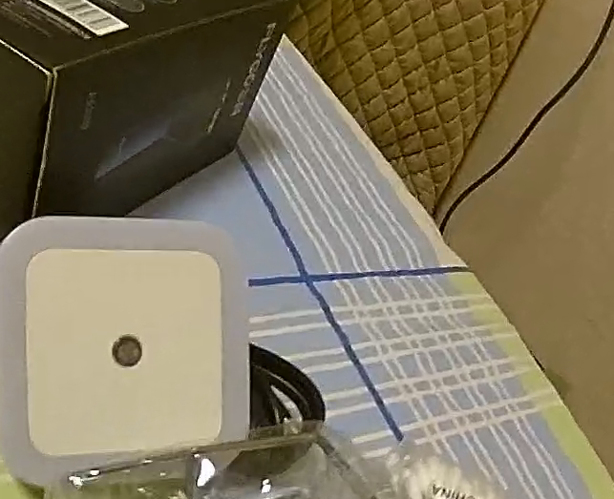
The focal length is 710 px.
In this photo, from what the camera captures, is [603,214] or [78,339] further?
[603,214]

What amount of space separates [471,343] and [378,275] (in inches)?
1.85

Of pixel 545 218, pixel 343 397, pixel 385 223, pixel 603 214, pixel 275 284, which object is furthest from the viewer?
pixel 545 218

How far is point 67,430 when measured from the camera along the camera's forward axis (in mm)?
153

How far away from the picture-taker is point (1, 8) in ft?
0.585

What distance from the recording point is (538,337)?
855 millimetres

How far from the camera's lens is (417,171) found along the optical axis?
0.884 m

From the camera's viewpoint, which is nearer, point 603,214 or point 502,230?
point 603,214

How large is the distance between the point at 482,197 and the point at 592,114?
0.198 m

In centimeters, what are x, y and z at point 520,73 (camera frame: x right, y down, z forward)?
(26.9, -22.7, 85.3)

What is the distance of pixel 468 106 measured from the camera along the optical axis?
852 millimetres

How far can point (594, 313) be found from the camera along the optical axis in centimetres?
78.8

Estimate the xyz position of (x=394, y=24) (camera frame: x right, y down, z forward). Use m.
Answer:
(0.094, -0.239, 0.722)

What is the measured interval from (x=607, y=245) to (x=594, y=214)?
40 millimetres

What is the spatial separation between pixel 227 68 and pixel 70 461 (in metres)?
0.152

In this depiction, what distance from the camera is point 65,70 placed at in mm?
169

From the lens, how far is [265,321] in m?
0.245

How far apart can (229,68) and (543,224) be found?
672mm

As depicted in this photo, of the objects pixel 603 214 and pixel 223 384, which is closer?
pixel 223 384

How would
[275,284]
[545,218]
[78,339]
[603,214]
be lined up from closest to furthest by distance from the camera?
[78,339], [275,284], [603,214], [545,218]

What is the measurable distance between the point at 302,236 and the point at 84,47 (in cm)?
13.3

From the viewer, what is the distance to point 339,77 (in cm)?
73.8

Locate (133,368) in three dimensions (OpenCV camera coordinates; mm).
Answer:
(-41, 28, 164)
